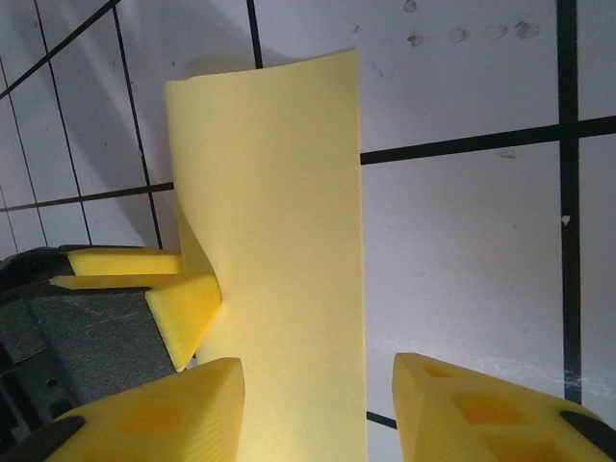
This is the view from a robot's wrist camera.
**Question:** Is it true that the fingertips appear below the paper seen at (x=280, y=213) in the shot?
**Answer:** yes

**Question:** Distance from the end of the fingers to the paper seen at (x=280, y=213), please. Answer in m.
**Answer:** 0.077

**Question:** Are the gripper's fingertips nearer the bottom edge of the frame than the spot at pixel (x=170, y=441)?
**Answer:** no

